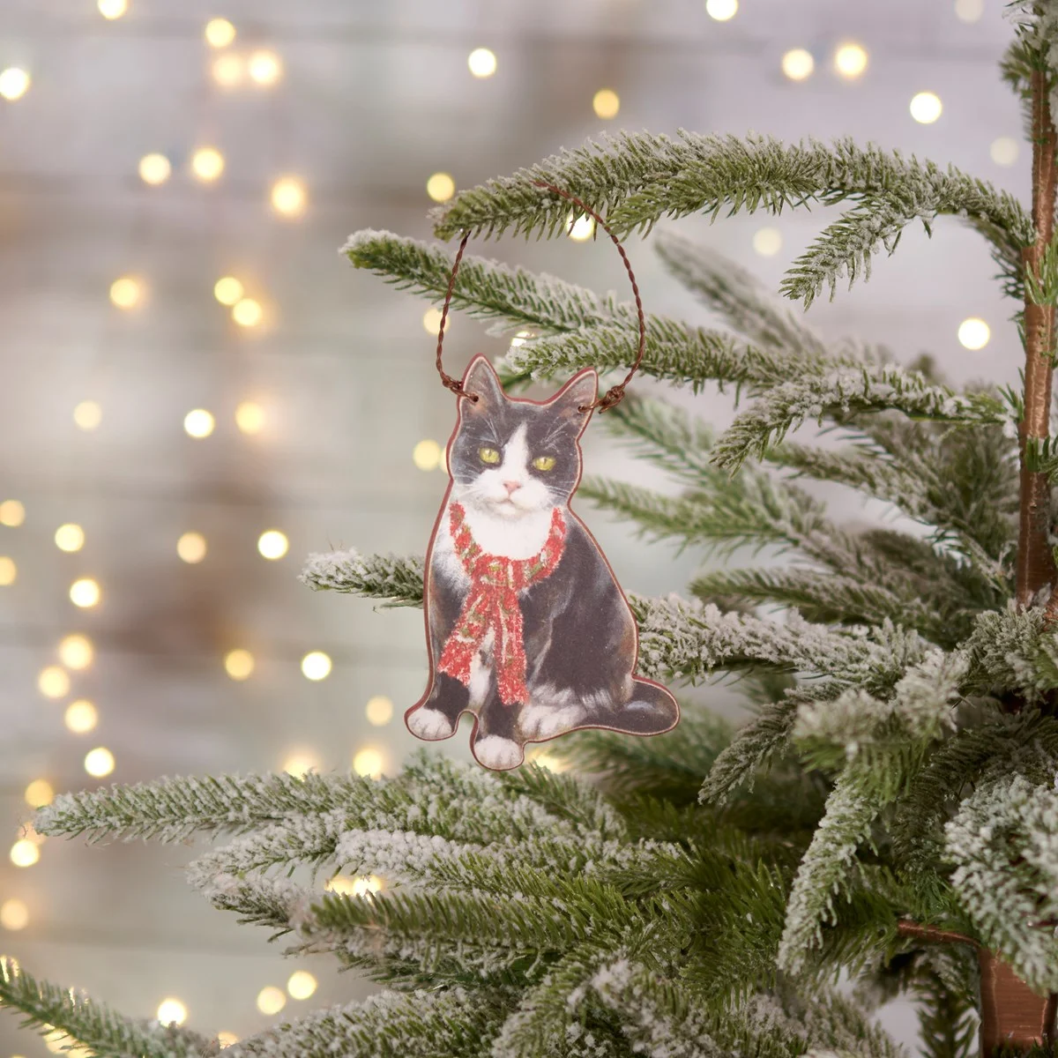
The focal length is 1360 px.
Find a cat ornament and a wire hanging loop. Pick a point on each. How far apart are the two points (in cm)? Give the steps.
Cat ornament: at (525, 585), depth: about 32.3 cm
Wire hanging loop: at (609, 393), depth: about 32.6 cm
Difference across the image: about 5.0 cm
Depth difference = 32.6 - 32.3 = 0.3 cm
Distance = sqrt(difference across the image^2 + depth difference^2) = sqrt(5.0^2 + 0.3^2) = 5.0 cm
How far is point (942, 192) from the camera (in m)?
0.301
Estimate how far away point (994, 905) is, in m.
0.246
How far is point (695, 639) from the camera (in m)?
0.302
